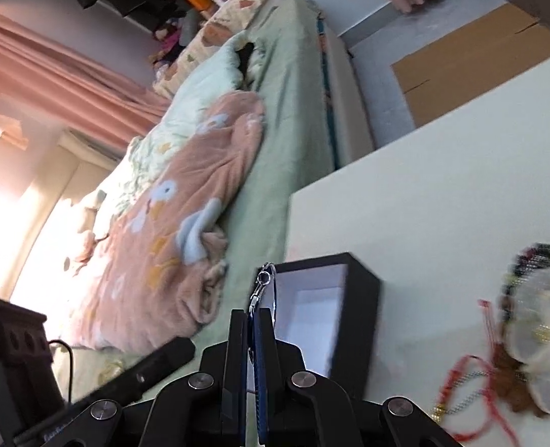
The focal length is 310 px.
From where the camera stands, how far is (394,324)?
8.93 inches

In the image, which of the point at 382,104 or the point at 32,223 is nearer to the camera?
the point at 382,104

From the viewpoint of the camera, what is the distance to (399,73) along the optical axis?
1.120 meters

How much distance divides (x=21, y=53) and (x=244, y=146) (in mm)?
2058

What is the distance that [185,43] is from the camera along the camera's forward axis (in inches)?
77.39

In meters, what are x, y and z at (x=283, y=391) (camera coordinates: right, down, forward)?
(0.003, 0.044, 0.074)

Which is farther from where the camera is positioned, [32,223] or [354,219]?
[32,223]

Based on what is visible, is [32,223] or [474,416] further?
[32,223]

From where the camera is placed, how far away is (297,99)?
629 millimetres

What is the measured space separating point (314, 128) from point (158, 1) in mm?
1957

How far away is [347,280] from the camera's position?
0.214m

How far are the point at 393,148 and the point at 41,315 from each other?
15.17 inches

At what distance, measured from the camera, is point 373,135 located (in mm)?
1072

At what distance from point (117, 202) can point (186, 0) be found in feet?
4.118

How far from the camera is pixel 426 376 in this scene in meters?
0.184

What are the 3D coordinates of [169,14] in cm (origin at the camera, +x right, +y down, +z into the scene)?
(-76.3, -162.9, 191.7)

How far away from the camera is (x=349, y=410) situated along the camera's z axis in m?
0.065
